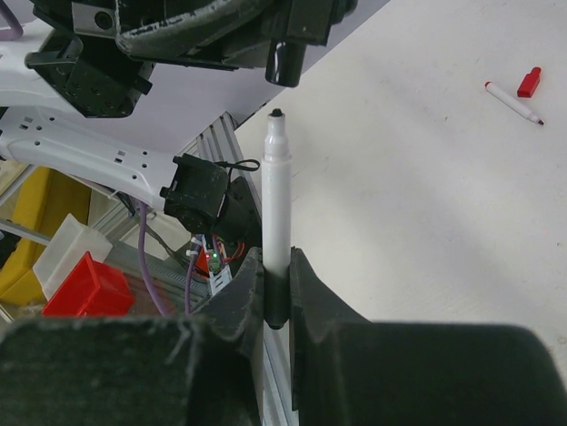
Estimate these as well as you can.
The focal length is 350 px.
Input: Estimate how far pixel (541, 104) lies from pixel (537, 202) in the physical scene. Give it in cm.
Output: Around 11.9 cm
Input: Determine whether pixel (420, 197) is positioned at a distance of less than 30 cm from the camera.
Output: No
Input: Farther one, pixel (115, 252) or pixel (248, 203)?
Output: Pixel (115, 252)
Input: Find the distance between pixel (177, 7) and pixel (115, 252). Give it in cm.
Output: Around 76.2 cm
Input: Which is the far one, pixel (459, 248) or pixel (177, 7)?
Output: Pixel (459, 248)
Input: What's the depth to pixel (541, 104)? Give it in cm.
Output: Around 37.5 cm
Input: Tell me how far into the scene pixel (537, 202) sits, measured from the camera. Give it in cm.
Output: Around 33.4 cm
